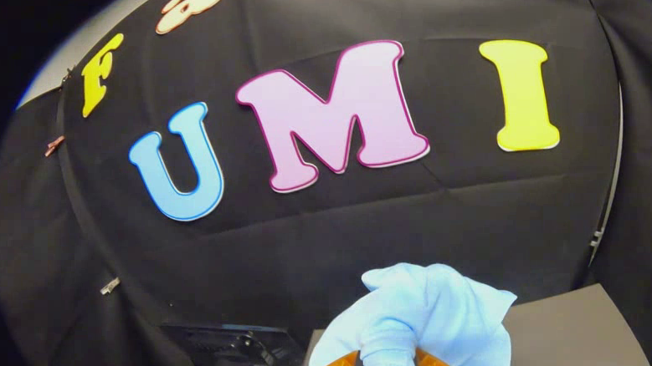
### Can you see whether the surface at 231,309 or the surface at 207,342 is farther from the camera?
Probably the surface at 231,309.

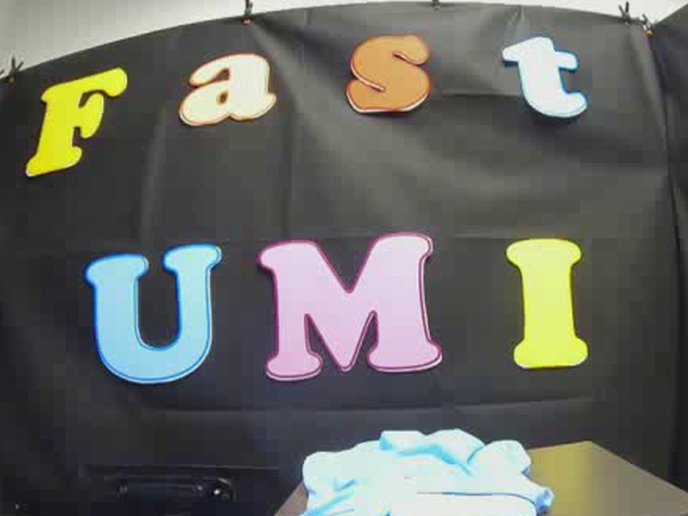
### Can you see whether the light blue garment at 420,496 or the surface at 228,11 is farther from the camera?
Probably the surface at 228,11.

